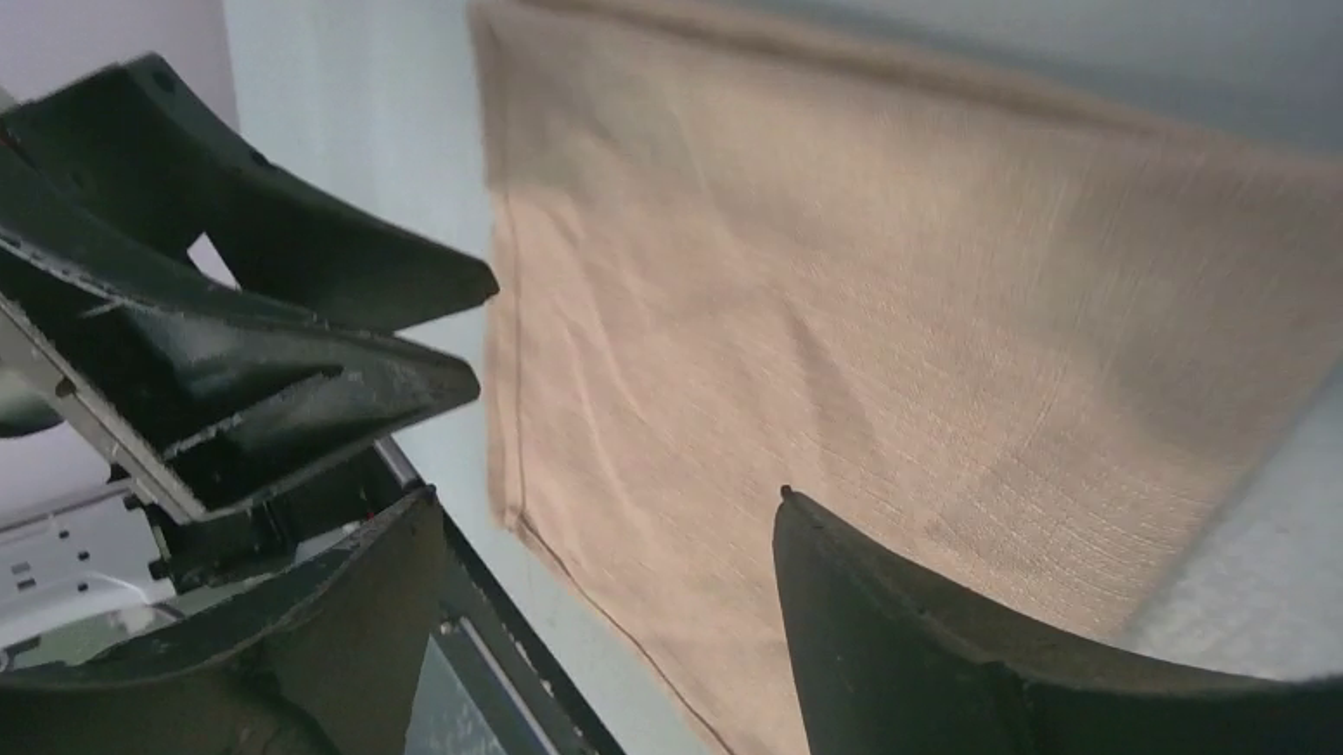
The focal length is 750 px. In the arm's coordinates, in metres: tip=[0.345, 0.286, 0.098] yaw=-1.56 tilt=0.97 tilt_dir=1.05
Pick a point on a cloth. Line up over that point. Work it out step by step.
Cloth: pixel (914, 347)
Spot straight below the gripper: (863, 389)
Gap right in the picture: about 0.012 m
Gap up in the picture: about 0.015 m
Picture right, in the arm's axes = (cos(yaw), sin(yaw)) = (cos(-1.56), sin(-1.56)) = (0.011, -1.000)
Picture up, in the arm's axes = (-sin(yaw), cos(yaw)) = (1.000, 0.011)
Move = gap right * picture right + gap up * picture up = 0.012 * (0.011, -1.000) + 0.015 * (1.000, 0.011) = (0.015, -0.012) m
Goal = tip + move = (0.345, 0.286) + (0.015, -0.012) = (0.360, 0.274) m
Length of the move = sqrt(0.015^2 + (-0.012)^2) = 0.019 m
Lined up already (within 0.02 m)? 0.019 < 0.02, so yes
